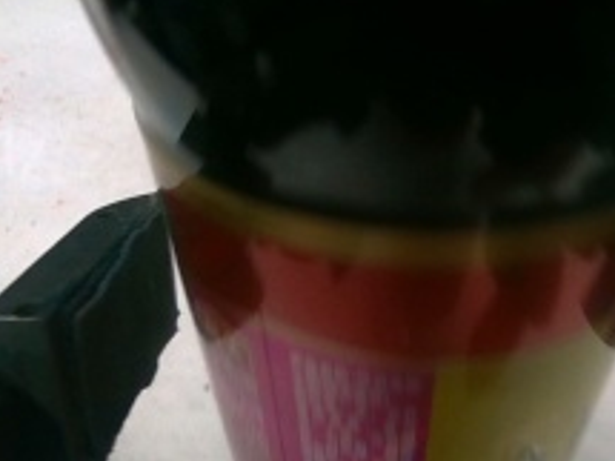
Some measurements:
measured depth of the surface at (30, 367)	6.7 centimeters
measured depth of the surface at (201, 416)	18.5 centimeters
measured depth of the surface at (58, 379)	6.7 centimeters
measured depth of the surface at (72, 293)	7.1 centimeters
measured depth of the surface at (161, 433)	18.2 centimeters
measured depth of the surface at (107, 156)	28.8 centimeters
